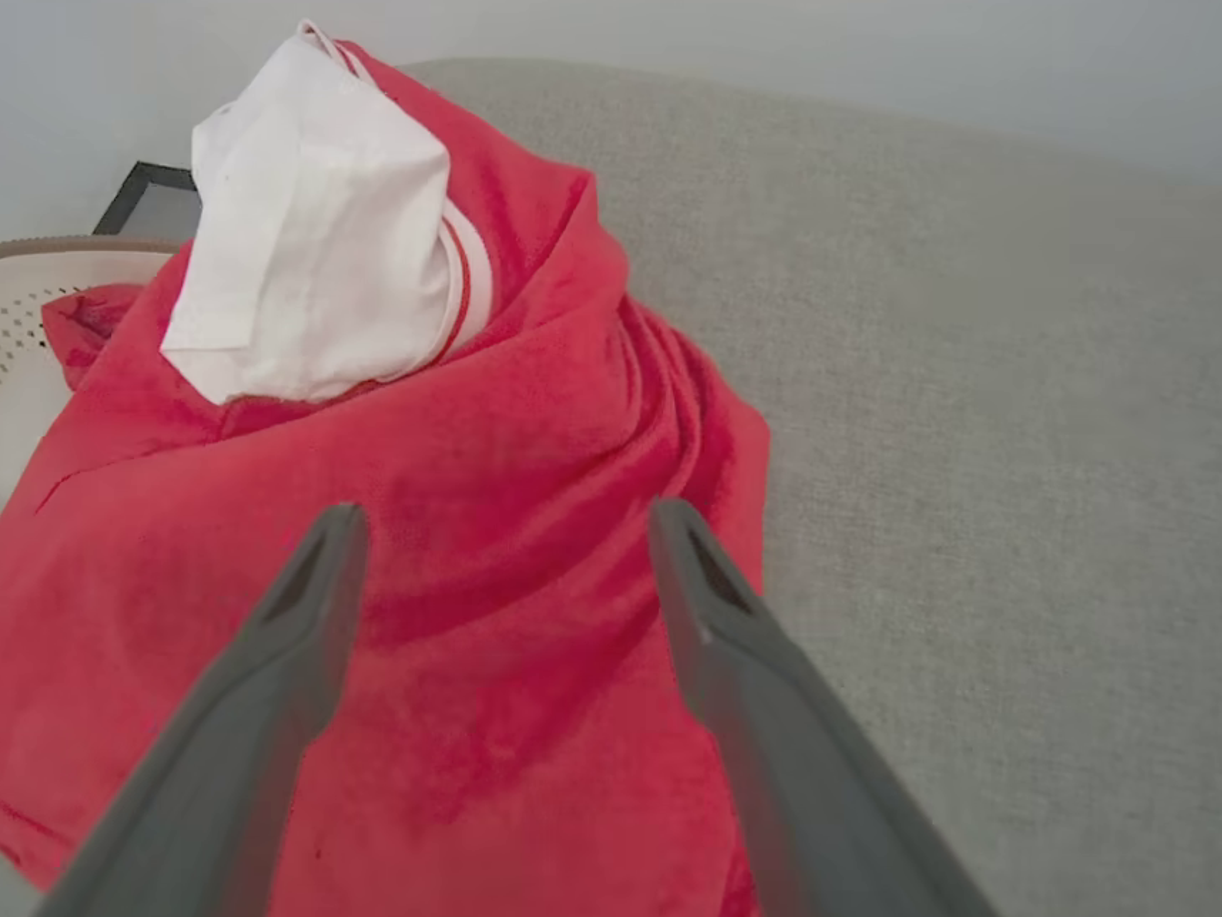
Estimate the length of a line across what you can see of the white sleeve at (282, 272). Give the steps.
Physical span ≈ 11.2 cm
Edge pixels: (181, 374), (426, 129)
Span in pixels = √((426 - 181)² + (374 - 129)²) = 346 px
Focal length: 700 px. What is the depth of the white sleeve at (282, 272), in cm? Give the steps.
Distance from the camera = focal length × physical span / span in pixels = 700 × 11.2 / 346 = 22.7 cm
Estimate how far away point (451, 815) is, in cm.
19.9
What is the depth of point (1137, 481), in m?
0.233
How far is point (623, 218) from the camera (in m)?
0.308
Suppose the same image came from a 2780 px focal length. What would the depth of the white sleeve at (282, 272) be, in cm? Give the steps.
Distance from the camera = focal length × physical span / span in pixels = 2780 × 11.2 / 346 = 90.0 cm
